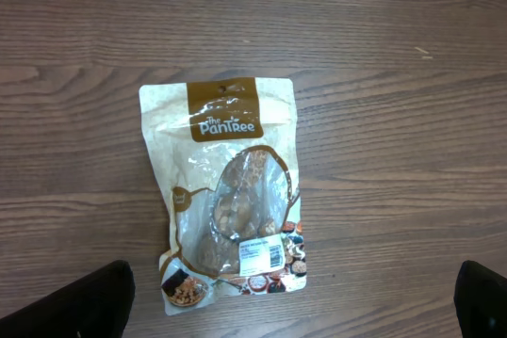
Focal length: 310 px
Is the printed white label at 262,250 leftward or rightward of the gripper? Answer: Pretty sure it's left.
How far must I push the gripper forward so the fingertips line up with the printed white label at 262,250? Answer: Close to 17.4 cm.
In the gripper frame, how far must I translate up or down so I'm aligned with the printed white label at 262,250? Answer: You'd move 13.9 cm down.
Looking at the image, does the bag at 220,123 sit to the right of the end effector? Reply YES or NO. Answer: NO
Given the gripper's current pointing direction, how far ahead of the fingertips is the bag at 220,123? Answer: Approximately 21.4 cm.
